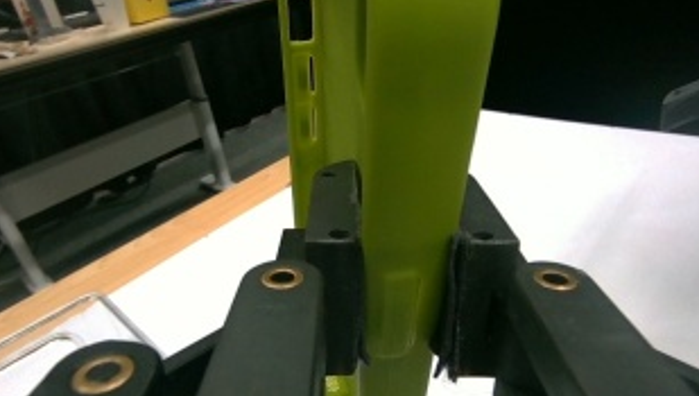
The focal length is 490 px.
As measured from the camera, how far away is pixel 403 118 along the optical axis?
70mm

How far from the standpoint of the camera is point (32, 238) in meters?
1.847

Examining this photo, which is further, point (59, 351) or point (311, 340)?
point (59, 351)

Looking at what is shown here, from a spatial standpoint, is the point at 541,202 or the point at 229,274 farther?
the point at 541,202

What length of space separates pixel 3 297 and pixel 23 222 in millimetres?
351

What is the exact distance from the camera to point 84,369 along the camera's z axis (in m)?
0.060

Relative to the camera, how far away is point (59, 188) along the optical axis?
5.275 feet

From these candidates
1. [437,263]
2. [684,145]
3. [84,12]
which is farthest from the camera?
[84,12]

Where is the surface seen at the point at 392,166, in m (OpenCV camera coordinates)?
(0.006, -0.005, 0.074)

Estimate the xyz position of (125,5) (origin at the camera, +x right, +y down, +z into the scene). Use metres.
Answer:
(-0.557, -0.478, 1.250)

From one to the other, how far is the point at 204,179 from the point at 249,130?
608mm

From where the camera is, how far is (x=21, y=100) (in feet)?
5.040

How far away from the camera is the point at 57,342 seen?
368mm

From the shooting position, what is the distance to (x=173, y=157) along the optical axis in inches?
92.87

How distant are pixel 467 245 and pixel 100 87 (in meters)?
1.914

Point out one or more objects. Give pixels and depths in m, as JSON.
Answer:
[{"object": "green phone case", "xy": [390, 123], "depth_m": 0.070}]

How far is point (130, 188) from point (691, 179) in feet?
6.899

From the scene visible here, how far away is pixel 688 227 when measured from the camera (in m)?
0.399
